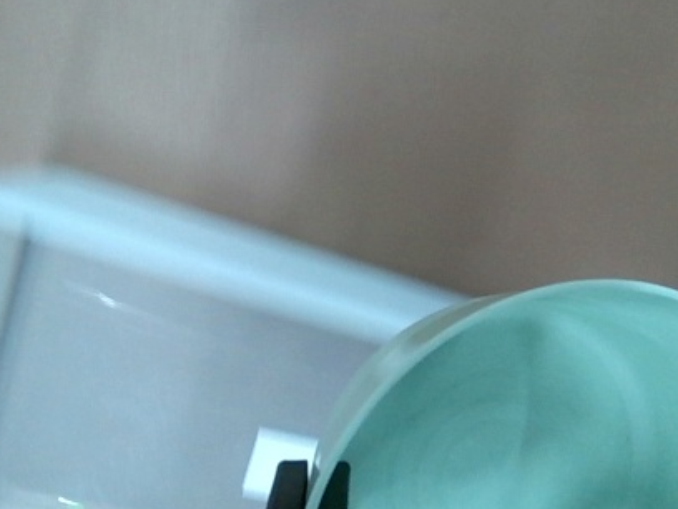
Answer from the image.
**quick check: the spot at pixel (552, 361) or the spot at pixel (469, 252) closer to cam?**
the spot at pixel (552, 361)

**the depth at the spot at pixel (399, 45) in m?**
0.275 m

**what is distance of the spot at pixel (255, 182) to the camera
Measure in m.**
0.284 m

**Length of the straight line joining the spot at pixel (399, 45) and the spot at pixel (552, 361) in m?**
0.157 m

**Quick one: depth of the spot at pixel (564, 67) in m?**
0.284 m

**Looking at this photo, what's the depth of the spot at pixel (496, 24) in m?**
0.277 m

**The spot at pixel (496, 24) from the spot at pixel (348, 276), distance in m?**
0.128 m

